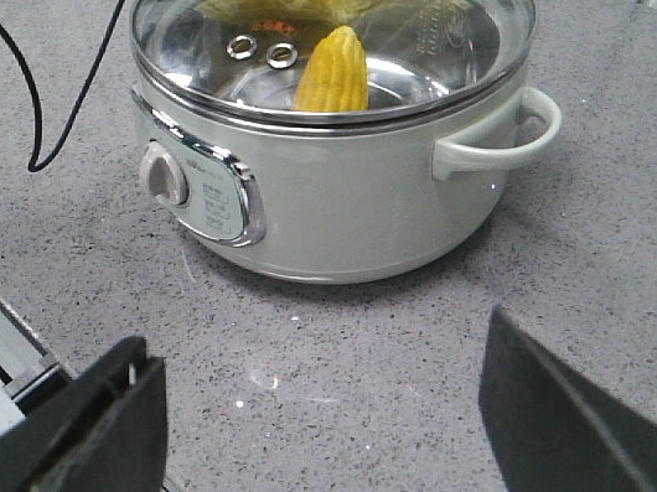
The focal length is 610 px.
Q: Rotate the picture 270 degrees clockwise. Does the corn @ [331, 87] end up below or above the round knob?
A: above
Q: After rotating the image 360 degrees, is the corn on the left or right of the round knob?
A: right
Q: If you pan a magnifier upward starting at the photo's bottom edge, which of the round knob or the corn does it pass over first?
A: the round knob
